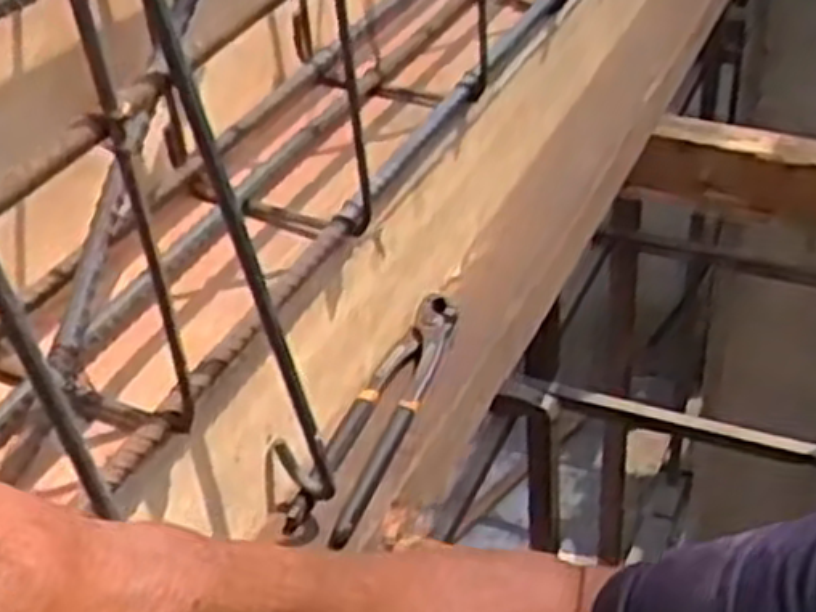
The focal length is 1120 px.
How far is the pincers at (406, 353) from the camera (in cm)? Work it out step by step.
Endpoints: (456, 308), (297, 542)
Physical span ≈ 18.3 cm
Span in pixels = √((456 − 297)² + (542 − 308)²) = 283 px
Distance from the camera = focal length × physical span / span in pixels = 1120 × 18.3 / 283 = 72.4 cm
